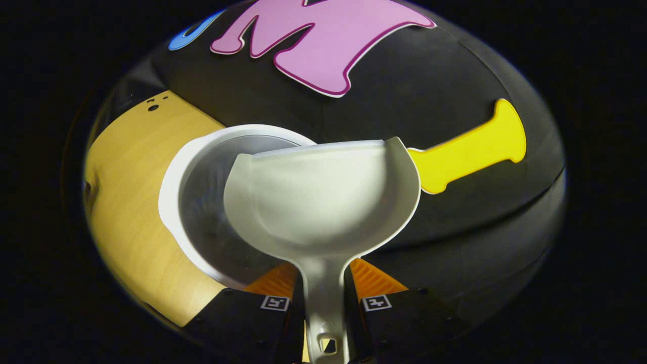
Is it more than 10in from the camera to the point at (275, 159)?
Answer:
No.
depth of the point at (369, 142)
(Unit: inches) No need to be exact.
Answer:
Roughly 7in.
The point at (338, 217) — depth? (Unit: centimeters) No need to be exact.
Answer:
Roughly 16cm.
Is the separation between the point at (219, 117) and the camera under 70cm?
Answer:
Yes.
